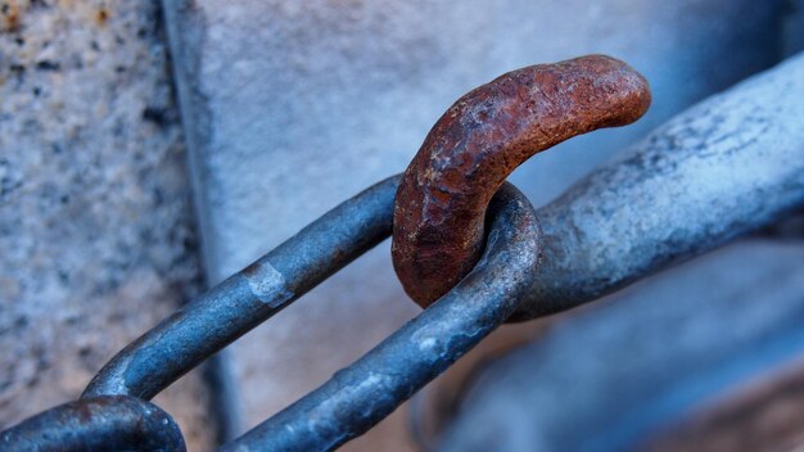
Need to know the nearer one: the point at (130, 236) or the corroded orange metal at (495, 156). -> the corroded orange metal at (495, 156)
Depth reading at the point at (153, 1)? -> 17.6 cm
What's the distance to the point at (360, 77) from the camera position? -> 18.6 cm
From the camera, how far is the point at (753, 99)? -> 18.2 cm
